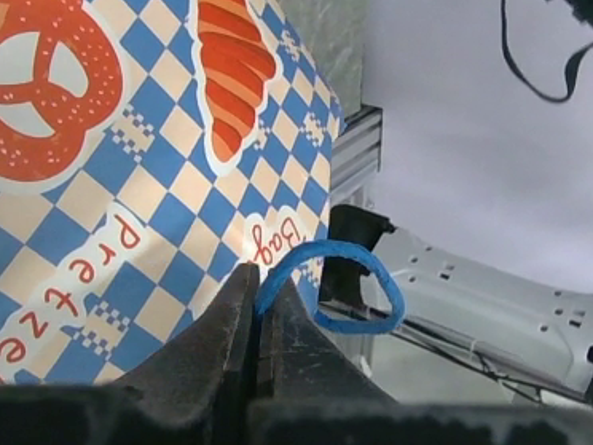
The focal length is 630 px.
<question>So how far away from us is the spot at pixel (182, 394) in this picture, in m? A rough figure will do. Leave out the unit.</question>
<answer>0.08</answer>
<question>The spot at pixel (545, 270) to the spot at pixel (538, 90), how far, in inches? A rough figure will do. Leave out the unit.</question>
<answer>10</answer>
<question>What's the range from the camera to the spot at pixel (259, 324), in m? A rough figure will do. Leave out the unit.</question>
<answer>0.11</answer>
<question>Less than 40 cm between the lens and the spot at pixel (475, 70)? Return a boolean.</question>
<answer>False</answer>
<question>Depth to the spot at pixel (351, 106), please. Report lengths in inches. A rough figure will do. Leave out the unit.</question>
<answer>31</answer>
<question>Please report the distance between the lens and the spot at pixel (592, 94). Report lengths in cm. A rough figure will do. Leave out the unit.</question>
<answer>69</answer>
